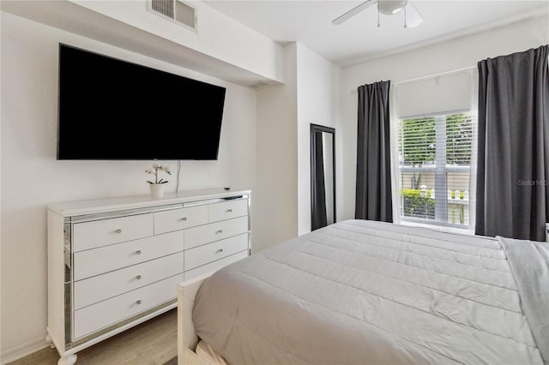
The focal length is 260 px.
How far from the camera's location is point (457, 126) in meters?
3.12

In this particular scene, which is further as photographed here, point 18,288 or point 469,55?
point 469,55

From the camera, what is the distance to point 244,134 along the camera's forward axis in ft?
11.3

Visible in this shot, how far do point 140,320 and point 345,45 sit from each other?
3.59m

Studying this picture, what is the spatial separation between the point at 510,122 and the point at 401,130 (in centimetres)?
112

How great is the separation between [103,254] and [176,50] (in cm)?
177

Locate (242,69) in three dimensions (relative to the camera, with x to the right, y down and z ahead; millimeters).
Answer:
(-341, -1195, 2807)

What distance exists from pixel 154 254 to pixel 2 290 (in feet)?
3.09

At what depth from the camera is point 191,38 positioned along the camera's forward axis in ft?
7.52

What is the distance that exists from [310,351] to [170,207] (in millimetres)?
1630

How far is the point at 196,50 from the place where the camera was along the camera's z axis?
91.8 inches

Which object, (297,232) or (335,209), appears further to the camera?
(335,209)

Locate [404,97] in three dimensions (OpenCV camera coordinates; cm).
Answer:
(170, -111, 346)

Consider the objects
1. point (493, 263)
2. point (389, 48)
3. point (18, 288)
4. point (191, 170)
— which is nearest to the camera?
point (493, 263)

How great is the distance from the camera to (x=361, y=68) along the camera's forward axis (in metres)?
3.82

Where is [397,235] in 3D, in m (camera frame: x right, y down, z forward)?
(0.95, 0.41, 2.04)

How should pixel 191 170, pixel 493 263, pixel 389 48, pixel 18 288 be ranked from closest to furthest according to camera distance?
pixel 493 263 < pixel 18 288 < pixel 191 170 < pixel 389 48

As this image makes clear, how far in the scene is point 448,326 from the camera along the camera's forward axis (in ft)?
2.95

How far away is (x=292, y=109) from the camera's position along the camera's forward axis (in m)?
3.23

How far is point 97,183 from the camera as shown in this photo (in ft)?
7.11

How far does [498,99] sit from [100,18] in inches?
143

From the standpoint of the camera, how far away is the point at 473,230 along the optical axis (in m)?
3.01

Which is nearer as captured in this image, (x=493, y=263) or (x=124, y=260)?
(x=493, y=263)
